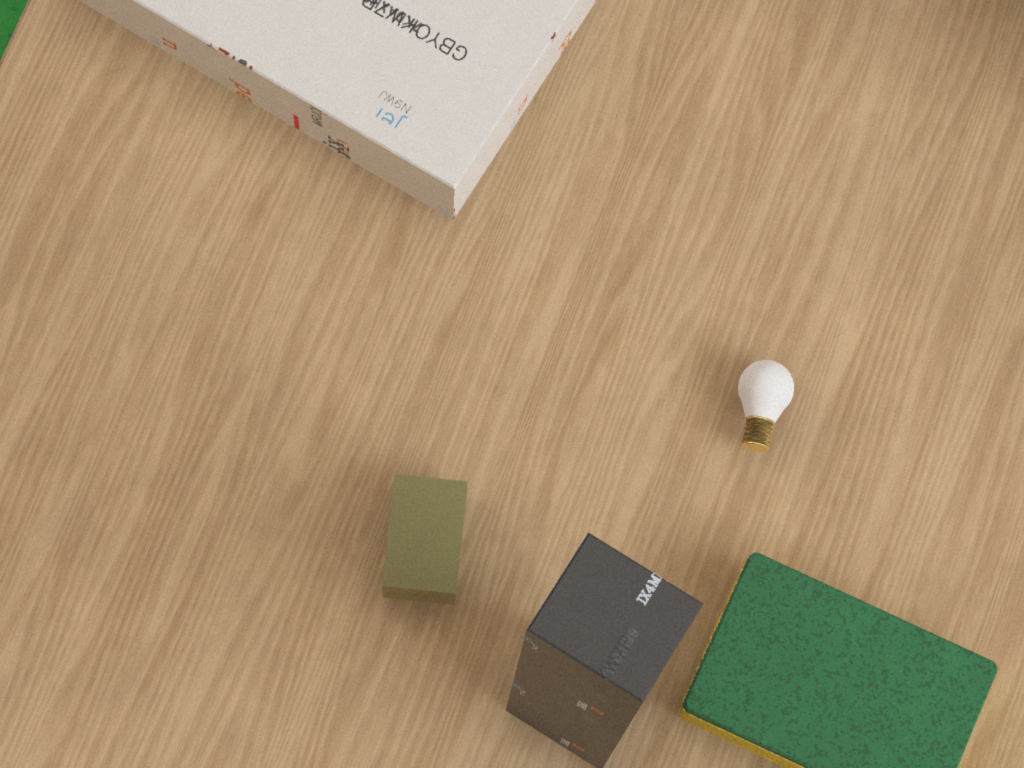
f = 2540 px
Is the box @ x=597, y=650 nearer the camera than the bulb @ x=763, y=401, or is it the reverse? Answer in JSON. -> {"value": "box"}
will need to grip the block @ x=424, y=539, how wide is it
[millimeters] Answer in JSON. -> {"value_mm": 29}
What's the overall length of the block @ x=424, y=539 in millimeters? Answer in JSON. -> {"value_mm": 48}
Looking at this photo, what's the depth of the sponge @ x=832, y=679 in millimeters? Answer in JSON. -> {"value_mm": 995}
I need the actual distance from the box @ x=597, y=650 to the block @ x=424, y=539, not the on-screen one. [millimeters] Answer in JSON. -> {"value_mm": 186}
